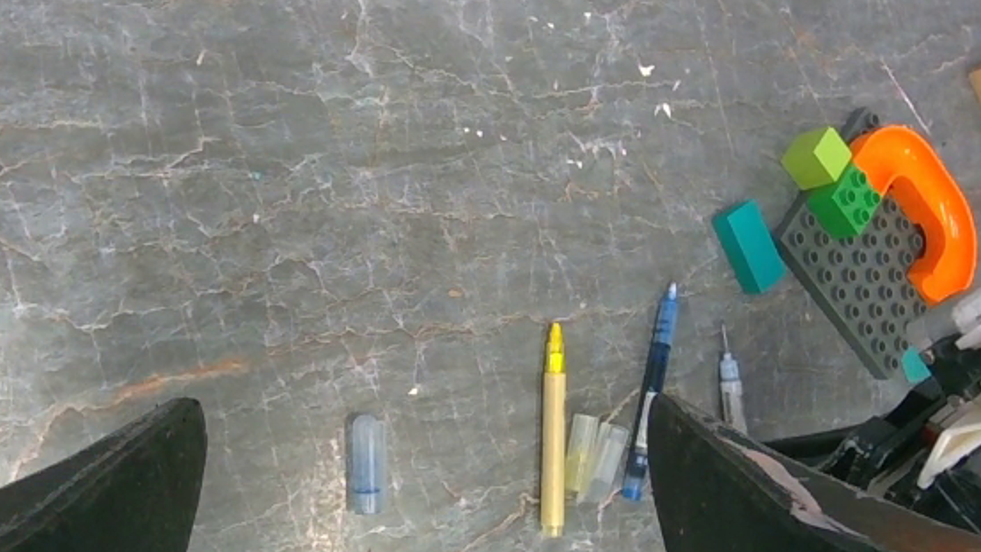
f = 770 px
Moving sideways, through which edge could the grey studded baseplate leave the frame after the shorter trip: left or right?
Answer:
Right.
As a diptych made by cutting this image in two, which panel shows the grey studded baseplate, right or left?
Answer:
Right.
